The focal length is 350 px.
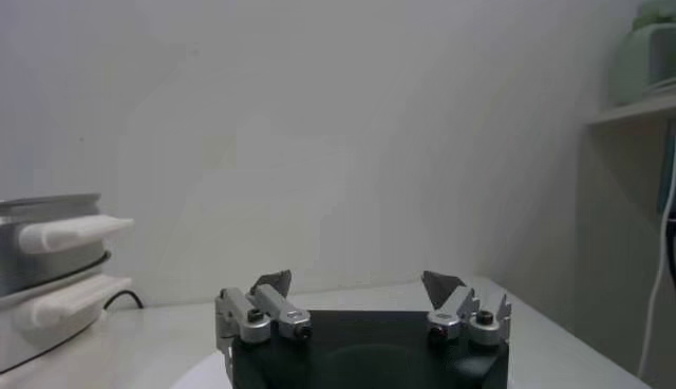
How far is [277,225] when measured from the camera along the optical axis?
64.6 cm

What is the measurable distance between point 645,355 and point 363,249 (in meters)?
0.580

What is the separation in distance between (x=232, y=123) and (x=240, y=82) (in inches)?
2.88

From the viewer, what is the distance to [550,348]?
1.295 ft

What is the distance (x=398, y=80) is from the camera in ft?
2.055

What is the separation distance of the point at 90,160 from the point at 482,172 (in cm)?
72.4

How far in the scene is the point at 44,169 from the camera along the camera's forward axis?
62.7cm

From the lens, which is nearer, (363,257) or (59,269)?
(59,269)

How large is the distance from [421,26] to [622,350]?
0.744 metres

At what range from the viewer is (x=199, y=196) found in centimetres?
63.8

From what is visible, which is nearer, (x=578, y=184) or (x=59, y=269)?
(x=59, y=269)

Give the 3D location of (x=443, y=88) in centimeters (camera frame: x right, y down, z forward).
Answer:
(18.5, -19.6, 62.9)

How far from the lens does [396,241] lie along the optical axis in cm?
65.3

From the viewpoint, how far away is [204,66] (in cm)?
61.9

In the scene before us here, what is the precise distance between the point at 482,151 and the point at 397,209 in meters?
0.190

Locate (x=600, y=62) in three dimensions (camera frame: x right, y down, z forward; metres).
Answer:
(0.477, -0.245, 0.632)

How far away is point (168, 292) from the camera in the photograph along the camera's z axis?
2.139ft

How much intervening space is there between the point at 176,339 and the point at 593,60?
85.0 cm

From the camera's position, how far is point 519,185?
2.131 feet

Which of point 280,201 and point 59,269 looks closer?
point 59,269

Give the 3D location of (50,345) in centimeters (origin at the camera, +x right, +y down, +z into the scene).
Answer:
(-24.6, 12.5, 28.9)
